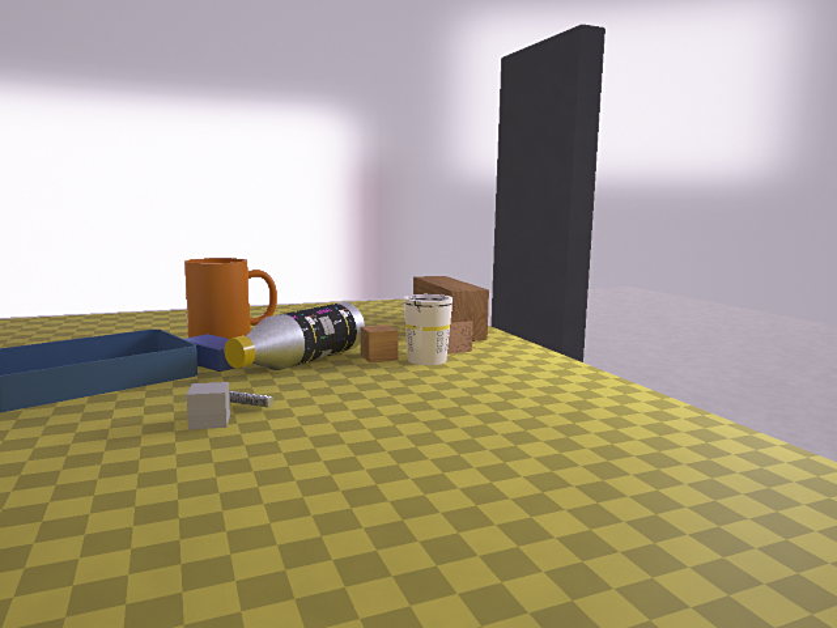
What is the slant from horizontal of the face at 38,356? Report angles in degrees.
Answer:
90
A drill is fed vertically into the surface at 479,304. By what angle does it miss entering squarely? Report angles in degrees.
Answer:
90
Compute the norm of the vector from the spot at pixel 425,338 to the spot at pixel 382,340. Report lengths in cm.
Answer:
5.1
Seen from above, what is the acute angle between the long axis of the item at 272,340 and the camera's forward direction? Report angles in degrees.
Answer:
33
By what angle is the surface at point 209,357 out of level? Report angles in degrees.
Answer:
90
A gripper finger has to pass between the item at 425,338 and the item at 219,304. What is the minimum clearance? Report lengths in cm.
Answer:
18.8
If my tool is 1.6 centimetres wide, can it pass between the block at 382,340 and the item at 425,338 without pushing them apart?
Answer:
No.
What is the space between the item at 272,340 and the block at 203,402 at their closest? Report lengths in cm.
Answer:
8.7
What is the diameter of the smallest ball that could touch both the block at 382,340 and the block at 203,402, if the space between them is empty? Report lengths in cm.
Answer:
20.0
